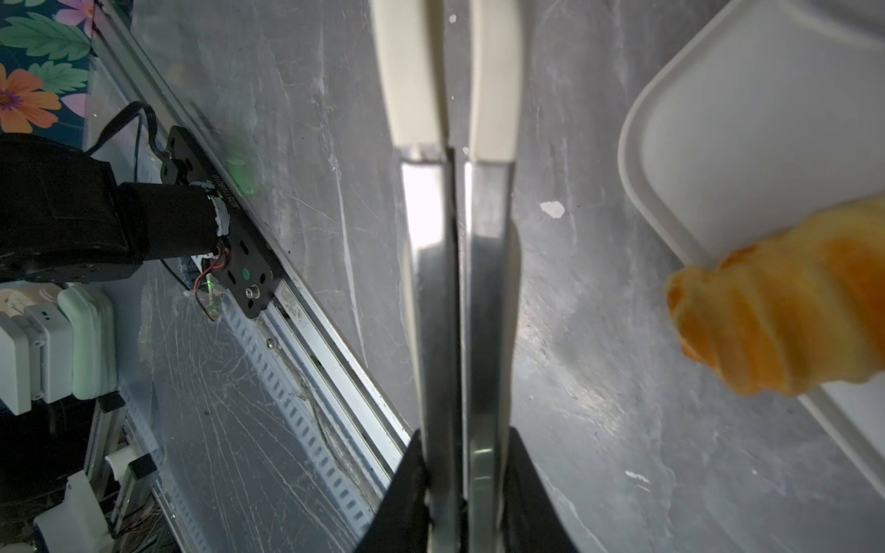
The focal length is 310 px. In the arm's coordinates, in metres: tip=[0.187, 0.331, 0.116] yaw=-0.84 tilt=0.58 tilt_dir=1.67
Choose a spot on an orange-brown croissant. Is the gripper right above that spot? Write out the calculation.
Orange-brown croissant: pixel (781, 319)
Where the gripper would land: (541, 334)
Error right in the image ~ 0.090 m
Error up in the image ~ 0.031 m
Image right, in the arm's axes = (cos(yaw), sin(yaw)) = (cos(-0.84), sin(-0.84)) = (0.667, -0.745)
Image up, in the arm's axes = (-sin(yaw), cos(yaw)) = (0.745, 0.667)
Move = error right * image right + error up * image up = 0.090 * (0.667, -0.745) + 0.031 * (0.745, 0.667) = (0.083, -0.046) m
Goal = tip + move = (0.187, 0.331) + (0.083, -0.046) = (0.270, 0.285) m
Distance to move = sqrt(0.083**2 + (-0.046)**2) = 0.095 m
Lined up (within 0.02 m)? 0.095 >= 0.02, so no
